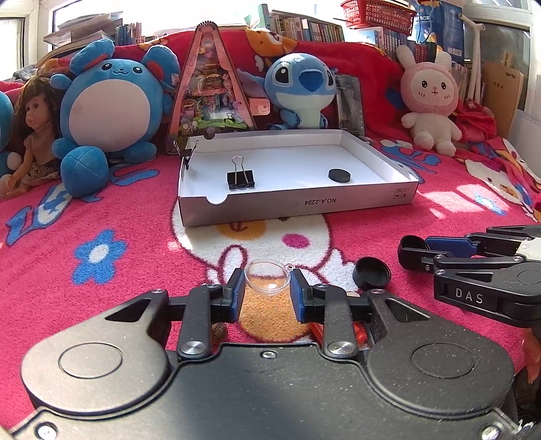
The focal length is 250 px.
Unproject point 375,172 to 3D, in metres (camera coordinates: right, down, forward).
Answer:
(0.175, -0.068, 0.386)

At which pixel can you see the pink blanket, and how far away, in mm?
(101,216), 259 mm

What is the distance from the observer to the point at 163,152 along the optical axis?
450 millimetres

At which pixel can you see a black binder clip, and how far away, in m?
[240, 179], 0.323 m

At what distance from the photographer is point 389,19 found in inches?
19.29

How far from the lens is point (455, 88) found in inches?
17.98

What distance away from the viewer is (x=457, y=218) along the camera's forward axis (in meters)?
0.28

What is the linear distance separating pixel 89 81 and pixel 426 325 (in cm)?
48.7

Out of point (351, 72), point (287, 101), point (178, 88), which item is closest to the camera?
point (178, 88)

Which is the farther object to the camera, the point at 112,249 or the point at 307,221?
the point at 307,221

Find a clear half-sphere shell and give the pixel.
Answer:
(267,277)

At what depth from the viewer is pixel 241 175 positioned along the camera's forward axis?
1.070ft

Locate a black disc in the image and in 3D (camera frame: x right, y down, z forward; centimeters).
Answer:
(339, 175), at (10.3, -5.5, 35.4)

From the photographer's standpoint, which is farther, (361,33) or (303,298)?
(361,33)

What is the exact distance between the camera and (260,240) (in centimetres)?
24.0

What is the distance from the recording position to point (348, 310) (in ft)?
0.27

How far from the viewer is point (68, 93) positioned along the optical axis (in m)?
0.29

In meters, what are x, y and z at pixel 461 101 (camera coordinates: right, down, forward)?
(0.572, -0.334, 0.534)

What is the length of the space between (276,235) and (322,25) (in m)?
0.59

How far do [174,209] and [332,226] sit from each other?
0.18 m

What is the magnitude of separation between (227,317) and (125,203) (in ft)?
0.83
